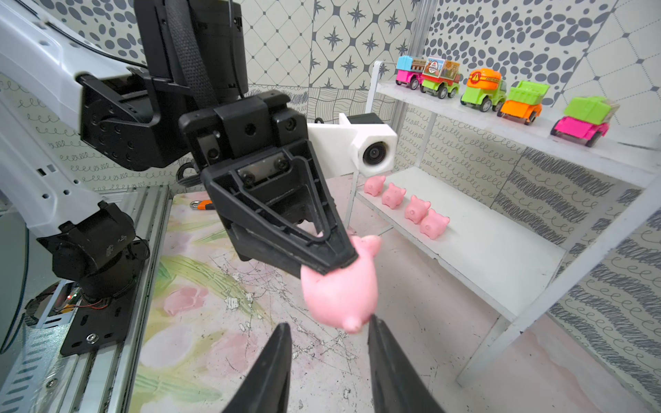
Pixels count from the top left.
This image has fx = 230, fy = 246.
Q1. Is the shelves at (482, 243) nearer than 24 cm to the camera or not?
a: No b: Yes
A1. a

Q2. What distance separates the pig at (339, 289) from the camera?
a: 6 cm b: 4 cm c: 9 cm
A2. c

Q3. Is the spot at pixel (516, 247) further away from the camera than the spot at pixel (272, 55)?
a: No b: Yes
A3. a

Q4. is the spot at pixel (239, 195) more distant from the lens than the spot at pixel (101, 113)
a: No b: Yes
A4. a

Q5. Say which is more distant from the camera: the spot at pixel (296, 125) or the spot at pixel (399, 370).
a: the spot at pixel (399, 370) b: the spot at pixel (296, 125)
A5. b

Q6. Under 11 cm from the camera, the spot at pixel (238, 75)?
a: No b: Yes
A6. a

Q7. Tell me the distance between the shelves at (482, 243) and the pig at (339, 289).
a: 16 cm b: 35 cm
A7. b

